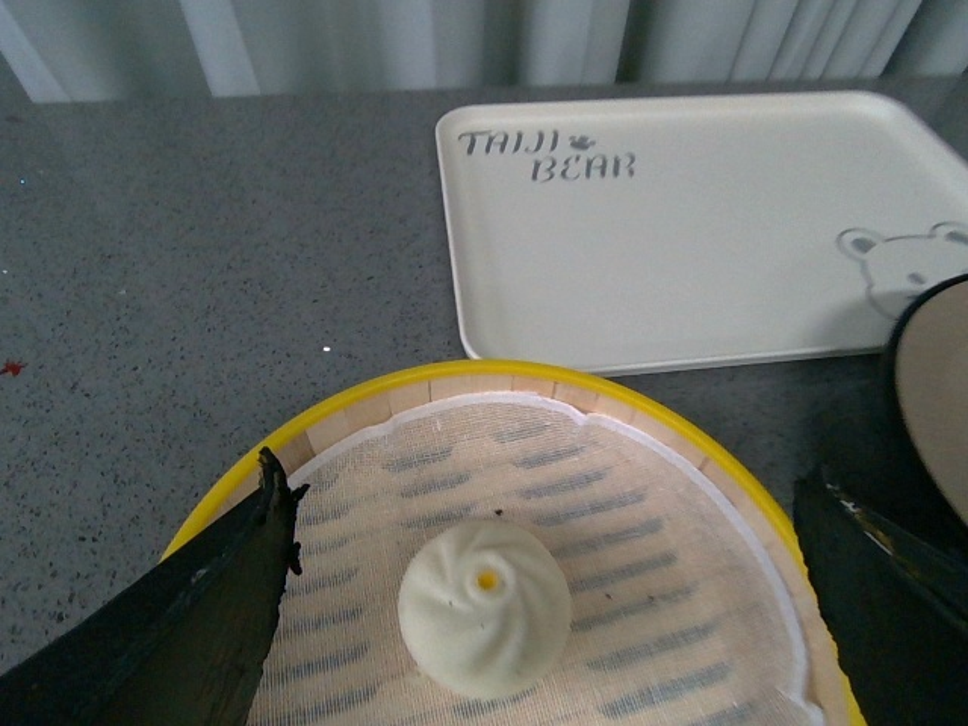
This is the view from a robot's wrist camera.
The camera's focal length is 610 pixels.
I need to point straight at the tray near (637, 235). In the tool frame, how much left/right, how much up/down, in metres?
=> 0.09 metres right, 0.05 metres down
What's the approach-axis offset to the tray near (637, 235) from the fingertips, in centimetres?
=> About 31 centimetres
